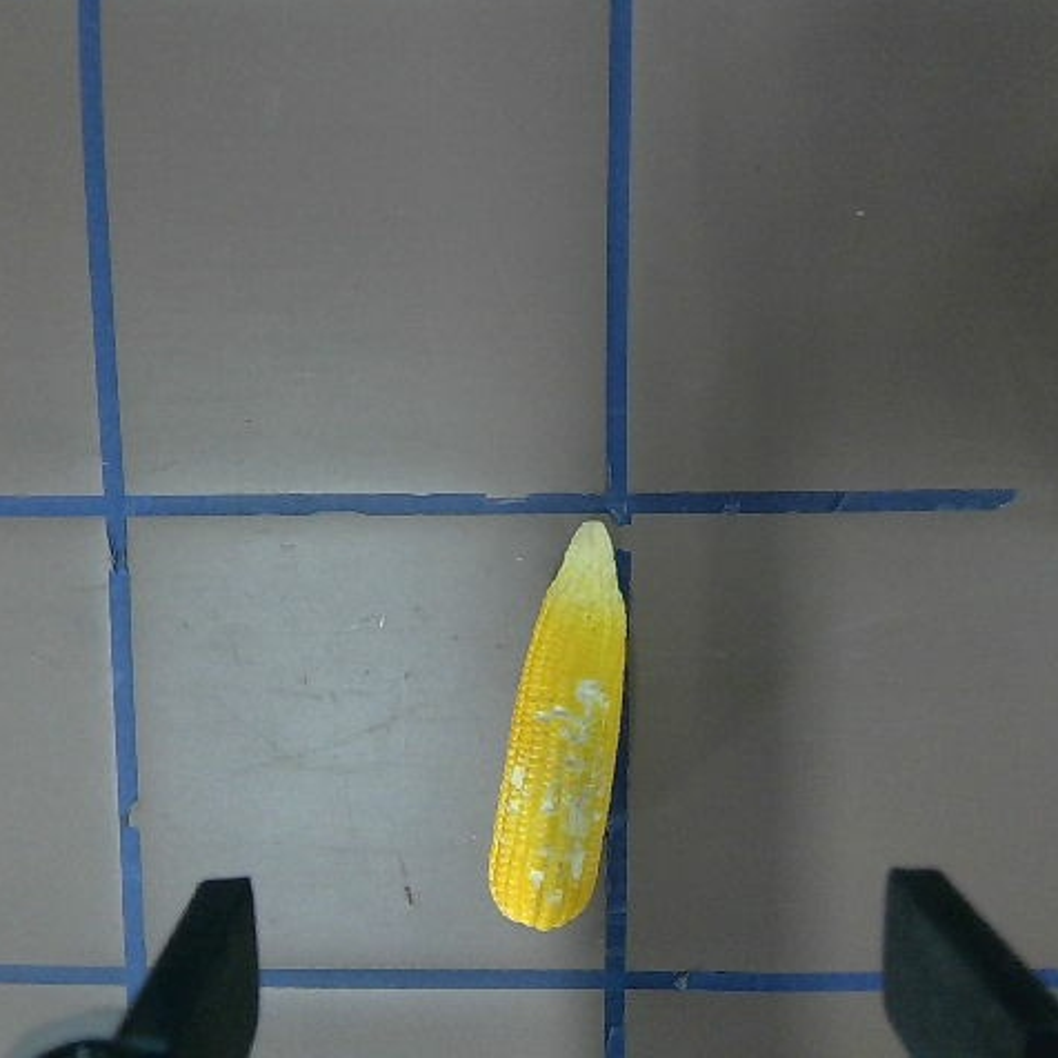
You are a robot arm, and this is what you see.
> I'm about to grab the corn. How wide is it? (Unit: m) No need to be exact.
0.05 m.
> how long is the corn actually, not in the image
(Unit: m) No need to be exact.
0.18 m.
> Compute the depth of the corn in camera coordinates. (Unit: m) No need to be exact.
0.46 m.
